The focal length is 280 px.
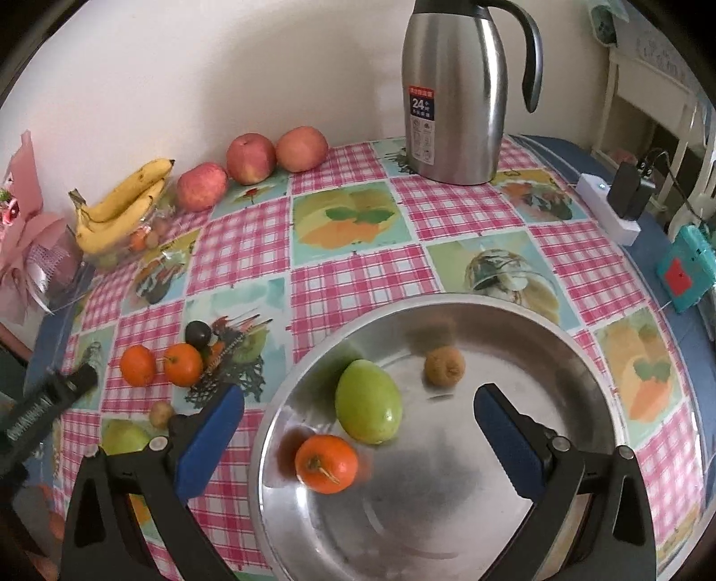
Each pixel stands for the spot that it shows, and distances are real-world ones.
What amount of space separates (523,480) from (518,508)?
0.367ft

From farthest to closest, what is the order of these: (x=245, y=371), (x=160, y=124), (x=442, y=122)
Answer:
1. (x=160, y=124)
2. (x=442, y=122)
3. (x=245, y=371)

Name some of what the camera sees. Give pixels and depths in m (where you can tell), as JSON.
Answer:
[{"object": "checked tablecloth", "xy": [358, 250], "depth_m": 0.250}, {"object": "black adapter", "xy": [627, 192]}]

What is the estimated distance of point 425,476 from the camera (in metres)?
0.144

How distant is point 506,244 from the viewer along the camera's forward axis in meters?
0.234

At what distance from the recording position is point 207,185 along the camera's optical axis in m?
0.316

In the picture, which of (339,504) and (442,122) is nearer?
(339,504)

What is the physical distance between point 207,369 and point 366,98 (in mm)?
417

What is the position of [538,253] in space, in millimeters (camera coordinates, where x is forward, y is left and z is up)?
(223, -179, 53)

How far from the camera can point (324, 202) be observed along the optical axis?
0.298 metres

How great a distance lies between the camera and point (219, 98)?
0.279 meters

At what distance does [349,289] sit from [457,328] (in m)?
0.095

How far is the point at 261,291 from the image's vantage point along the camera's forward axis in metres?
0.242

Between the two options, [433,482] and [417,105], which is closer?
[433,482]

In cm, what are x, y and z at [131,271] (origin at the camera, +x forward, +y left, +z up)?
(30.1, 33.4, 5.4)

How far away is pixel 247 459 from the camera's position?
0.162 m

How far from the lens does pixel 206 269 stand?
10.58 inches

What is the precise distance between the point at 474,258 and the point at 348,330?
5.48 inches
